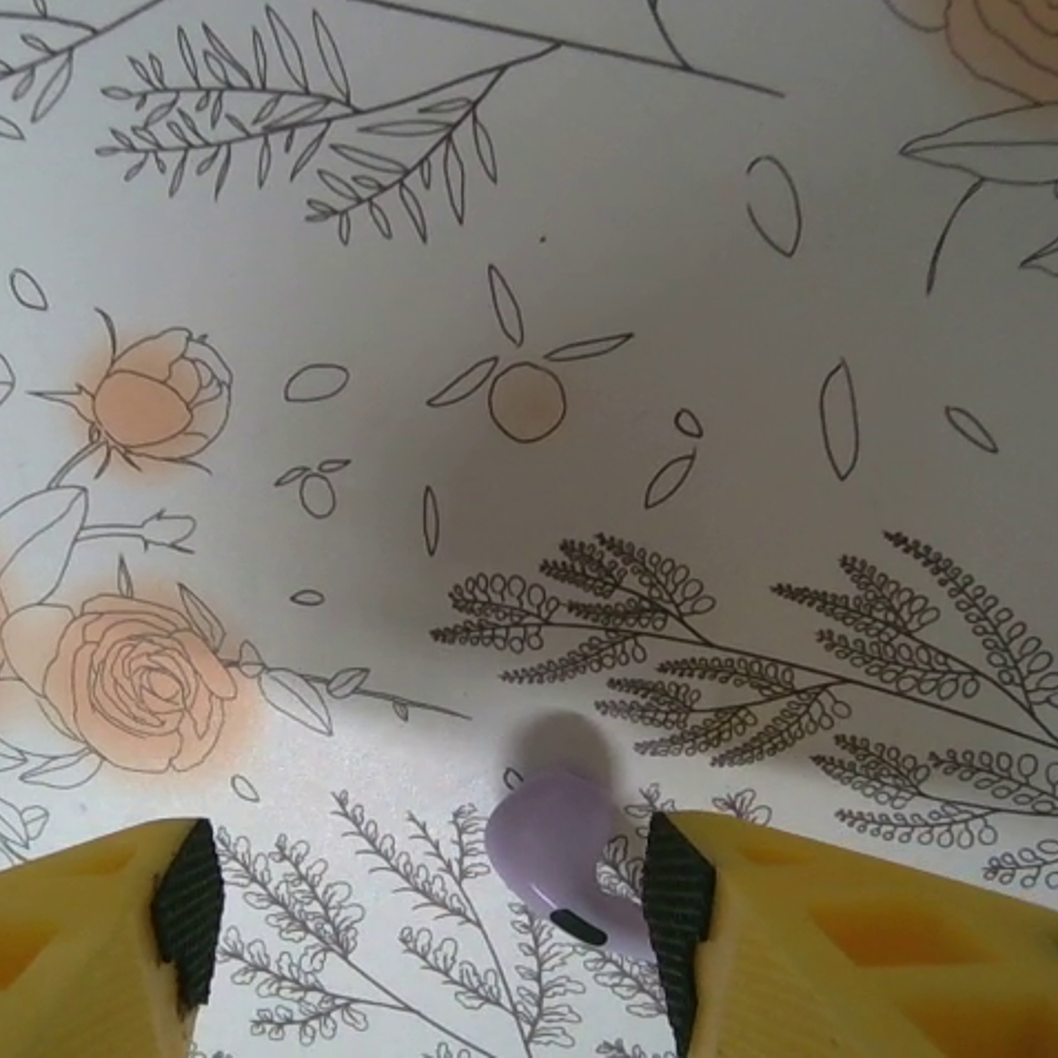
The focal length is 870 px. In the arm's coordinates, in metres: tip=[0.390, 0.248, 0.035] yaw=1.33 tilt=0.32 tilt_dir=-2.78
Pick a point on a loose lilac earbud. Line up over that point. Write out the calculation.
Loose lilac earbud: at (557, 848)
Spot straight below the gripper: (461, 769)
Error right in the picture ≈ 0.012 m
Error up in the picture ≈ -0.006 m
Picture right, in the arm's axes = (cos(yaw), sin(yaw)) = (cos(1.33), sin(1.33)) = (0.238, 0.971)
Picture up, in the arm's axes = (-sin(yaw), cos(yaw)) = (-0.971, 0.238)
Move = error right · picture right + error up · picture up = 0.012 · (0.238, 0.971) + (-0.006) · (-0.971, 0.238) = (0.009, 0.010) m
Target = tip + move = (0.390, 0.248) + (0.009, 0.010) = (0.399, 0.258) m
Distance to move = √(0.009² + 0.010²) = 0.013 m
Lined up already (within 0.02 m)? 0.013 < 0.02, so yes
